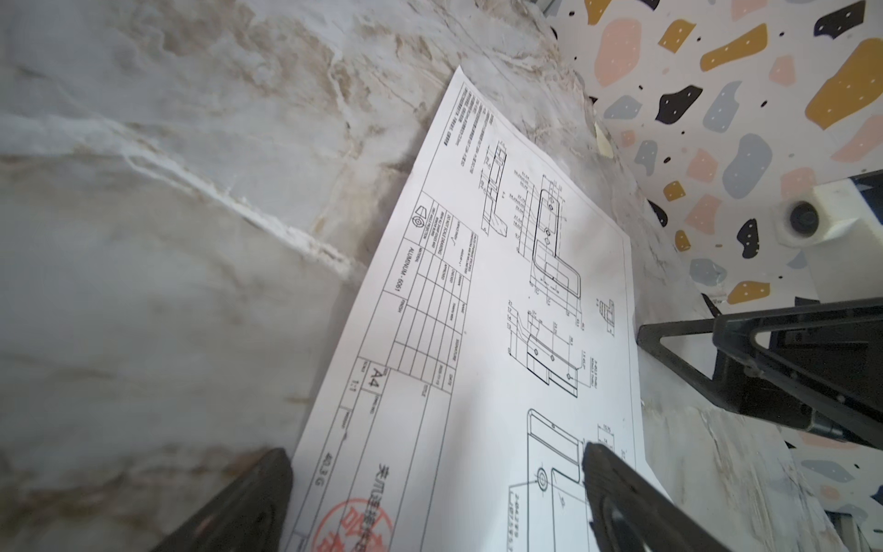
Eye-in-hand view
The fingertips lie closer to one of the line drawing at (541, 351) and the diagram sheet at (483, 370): the diagram sheet.
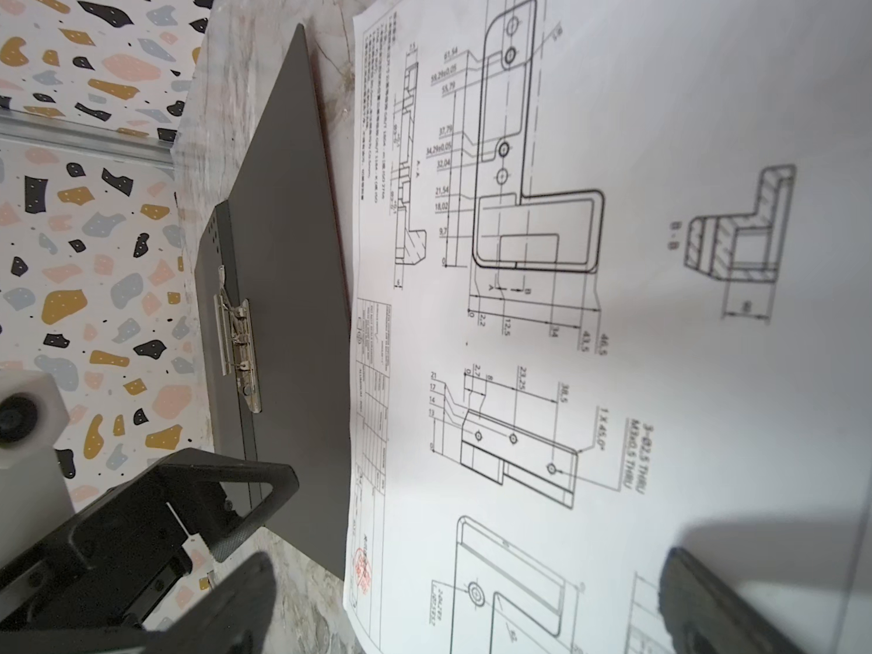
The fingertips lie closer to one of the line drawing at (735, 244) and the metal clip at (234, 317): the line drawing.
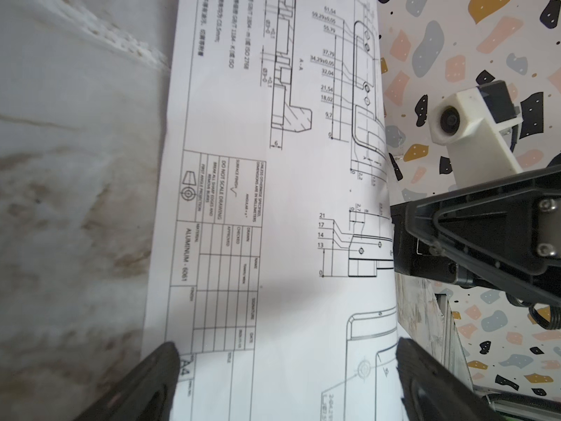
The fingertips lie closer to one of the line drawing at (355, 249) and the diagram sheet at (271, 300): the diagram sheet.
